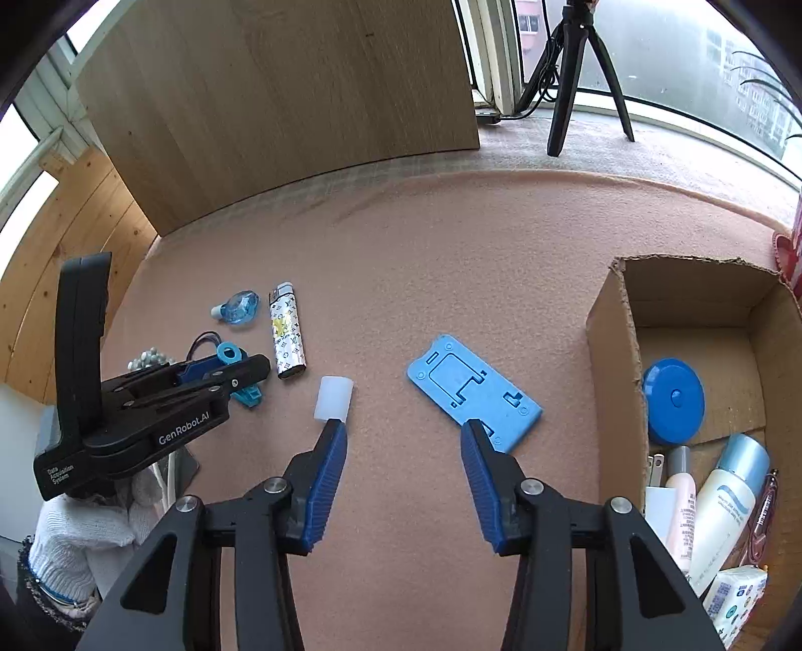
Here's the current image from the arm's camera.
the blue plate est. width:
0.035 m
the cardboard box located at (614, 350) → the blue plate located at (471, 391) length:
0.078 m
the white cap vs the cardboard box nearer:
the cardboard box
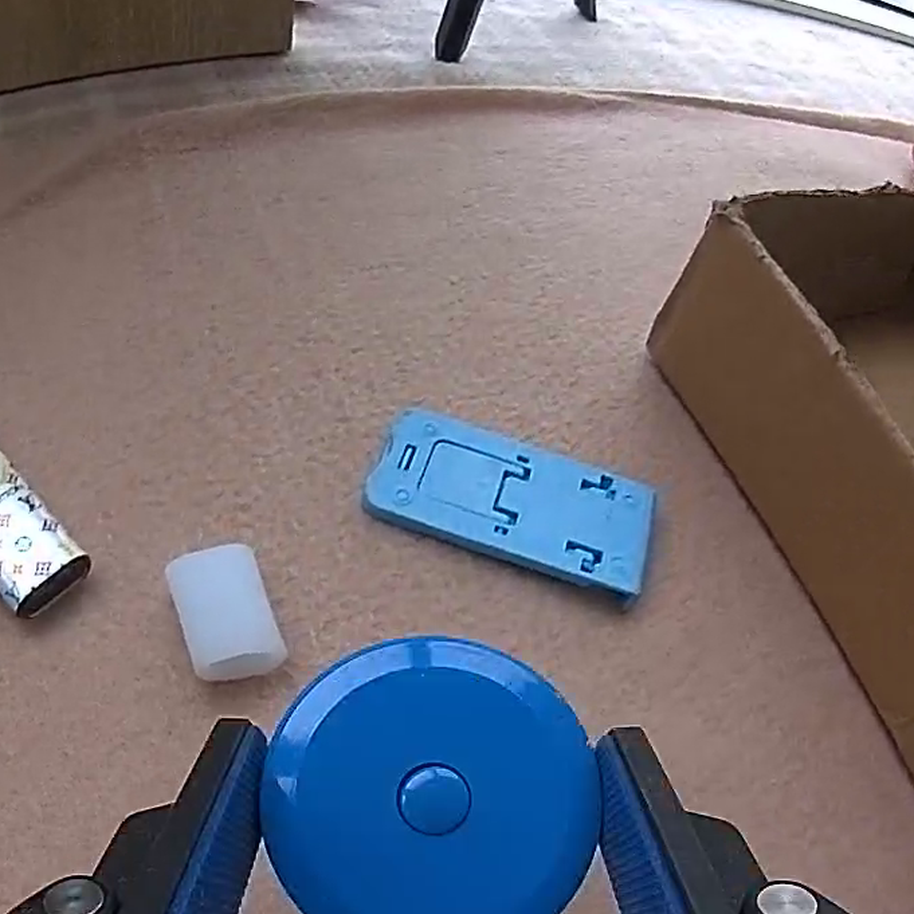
the phone stand located at (509, 505) → the round blue tape measure located at (426, 883) length:
0.122 m
the round blue tape measure vs the phone stand nearer:
the round blue tape measure
